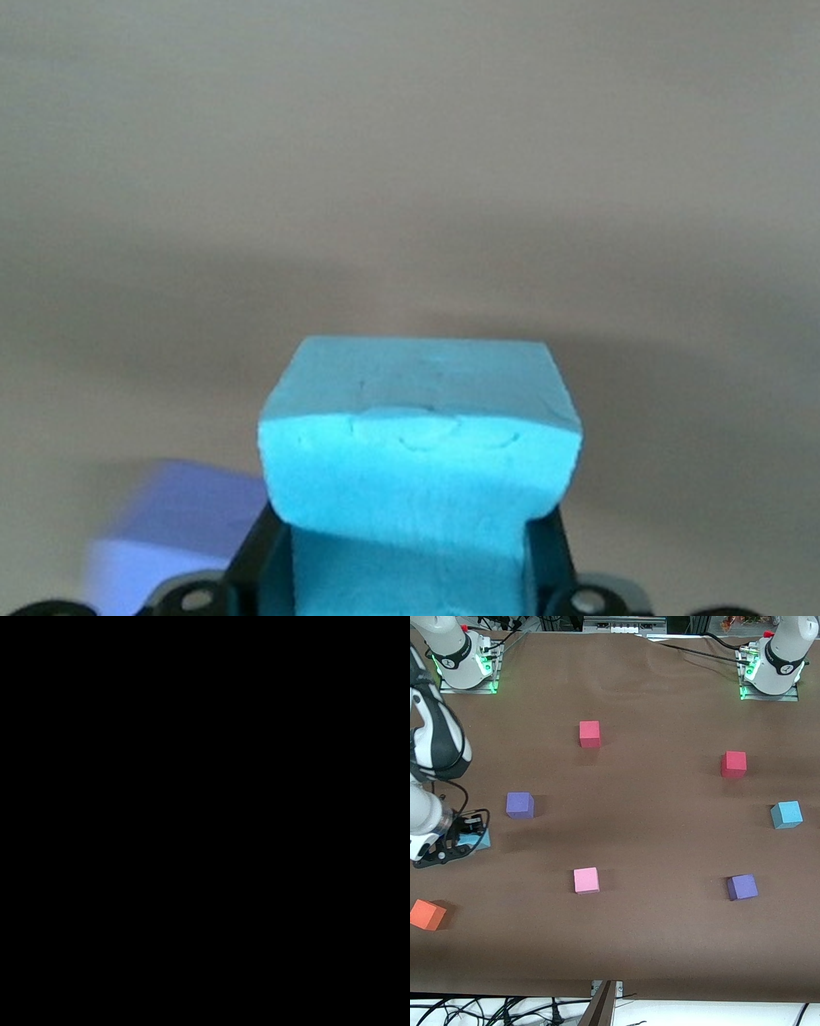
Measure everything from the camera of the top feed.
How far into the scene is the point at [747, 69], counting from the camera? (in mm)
266 mm.
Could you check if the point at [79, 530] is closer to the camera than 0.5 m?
Yep
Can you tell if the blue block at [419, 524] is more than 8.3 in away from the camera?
Nope
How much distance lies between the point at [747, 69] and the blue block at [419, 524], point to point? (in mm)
Close to 217 mm.
